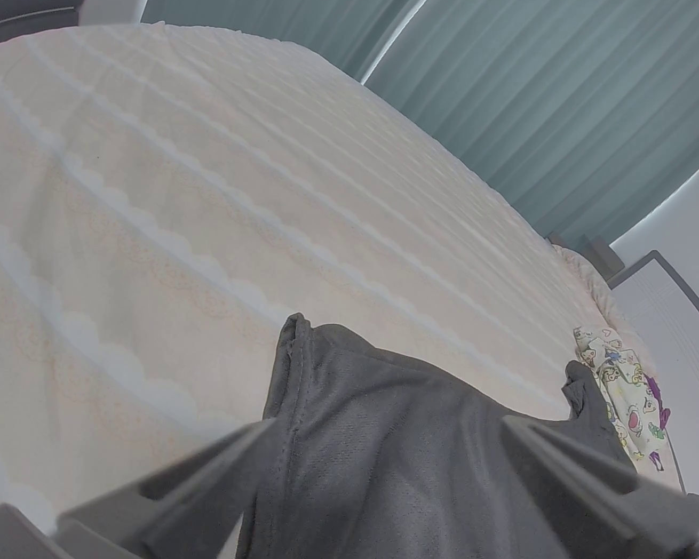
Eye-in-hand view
Who's closer to the camera, point <273, 52> or point <584, 189>?
Point <273, 52>.

Please tell me the depth of point <465, 198> as seen from the camera.
650 mm.

Depth estimate for point <339, 464>, please.
126 mm.

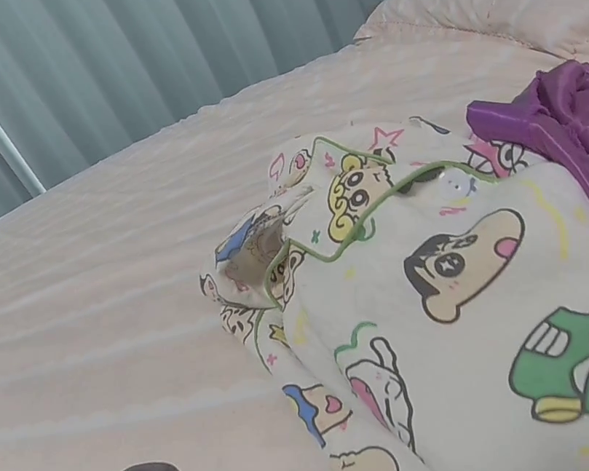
Who's closer to the camera, point <410, 386> or point <329, 428>?
Point <410, 386>.

Please tell me the depth of point <54, 364> as seen from the camera.
293 mm.

Depth estimate for point <492, 349>, please.
135 mm.

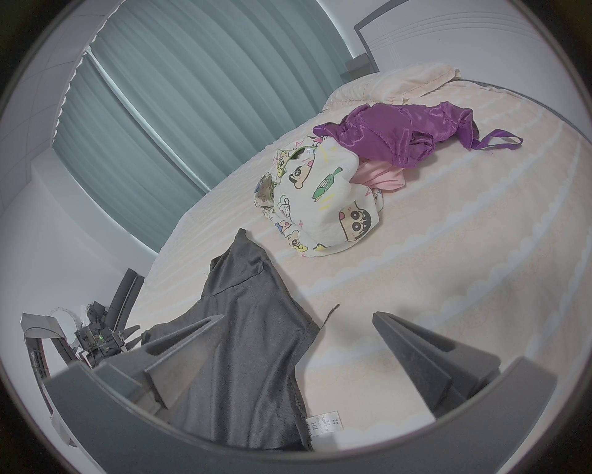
Who's closer to the camera, point <183, 204> or point <284, 333>?
Point <284, 333>.

Please tell me the depth of point <397, 115> as seen from the camera.
159 mm.

Depth estimate for point <364, 242>, please.
186 mm.

